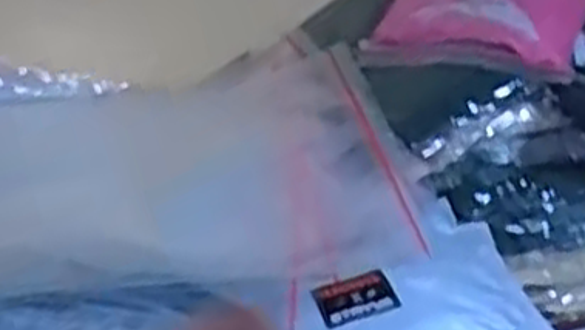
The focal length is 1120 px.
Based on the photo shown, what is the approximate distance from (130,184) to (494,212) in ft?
1.06

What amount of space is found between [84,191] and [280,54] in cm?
25.3

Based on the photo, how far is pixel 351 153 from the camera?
3.164 ft

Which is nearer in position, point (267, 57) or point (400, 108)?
point (400, 108)

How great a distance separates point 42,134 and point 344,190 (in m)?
0.30

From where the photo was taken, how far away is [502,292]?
0.86 m

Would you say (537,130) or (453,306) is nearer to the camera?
(453,306)

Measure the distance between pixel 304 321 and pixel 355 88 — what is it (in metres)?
0.28

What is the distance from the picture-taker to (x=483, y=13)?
102.9 centimetres

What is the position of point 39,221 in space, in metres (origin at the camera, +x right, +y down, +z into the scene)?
(-0.213, 0.047, 0.955)

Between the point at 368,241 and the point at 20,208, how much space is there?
0.30 metres

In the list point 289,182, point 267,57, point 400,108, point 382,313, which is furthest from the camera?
point 267,57

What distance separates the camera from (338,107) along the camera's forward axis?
1.01 metres

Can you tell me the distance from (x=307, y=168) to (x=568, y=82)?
247mm

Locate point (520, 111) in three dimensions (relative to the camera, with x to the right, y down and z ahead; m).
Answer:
(0.206, -0.048, 1.004)

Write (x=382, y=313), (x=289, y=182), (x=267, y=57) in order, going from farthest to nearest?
(x=267, y=57), (x=289, y=182), (x=382, y=313)

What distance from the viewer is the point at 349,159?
3.151ft

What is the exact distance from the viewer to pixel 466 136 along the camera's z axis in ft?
3.27

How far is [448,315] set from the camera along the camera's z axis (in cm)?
82.7

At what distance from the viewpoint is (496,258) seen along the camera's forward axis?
3.205 ft

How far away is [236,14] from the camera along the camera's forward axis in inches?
62.60

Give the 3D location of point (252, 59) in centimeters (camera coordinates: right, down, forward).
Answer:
(-4.1, -10.7, 113.8)

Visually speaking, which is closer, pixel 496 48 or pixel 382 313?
pixel 382 313
